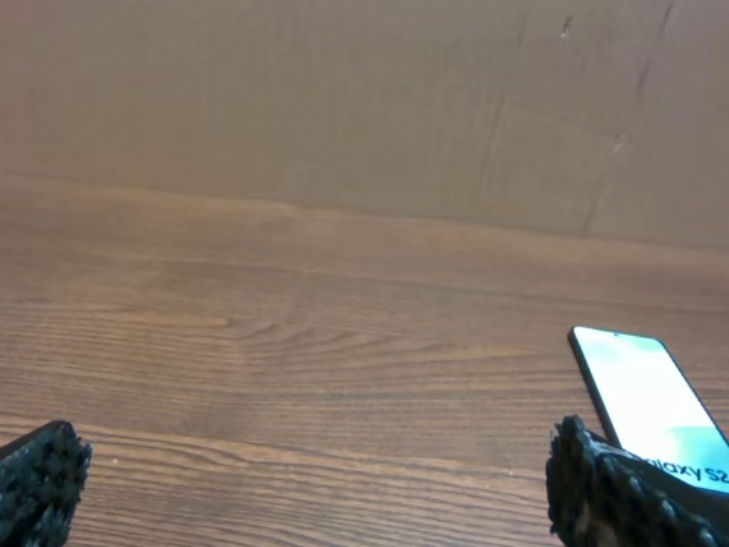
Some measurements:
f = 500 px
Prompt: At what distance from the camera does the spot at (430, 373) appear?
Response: 37.3 cm

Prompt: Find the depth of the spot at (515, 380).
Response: 38.1 cm

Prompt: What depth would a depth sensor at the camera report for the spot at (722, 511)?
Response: 6.7 cm

